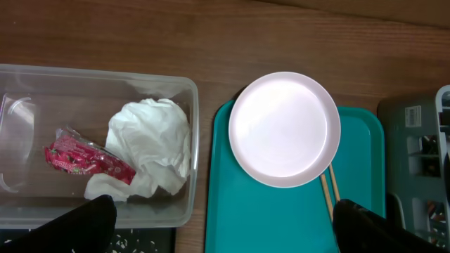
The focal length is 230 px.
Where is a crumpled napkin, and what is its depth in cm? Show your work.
Location: (151, 151)
Edge pixels: (137, 102), (137, 195)
Size in the image = 195 - 102 = 93 px
True size ~ 14.0 cm
Depth = focal length * true size / size in the image = 230 * 14.0 / 93 = 34.6 cm
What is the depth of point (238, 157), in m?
0.36
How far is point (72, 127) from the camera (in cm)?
35.9
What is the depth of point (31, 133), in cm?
35.0
